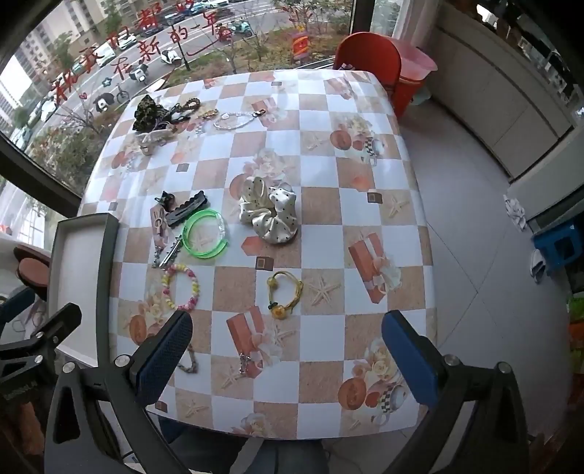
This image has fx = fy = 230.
camera-nearest of point (279, 148) and point (140, 330) - Point (140, 330)
point (191, 190) distance from lens - 36.3 cm
distance from camera to point (313, 323) - 29.8 cm
point-to-point distance point (230, 304)–point (140, 330) - 17.3 cm
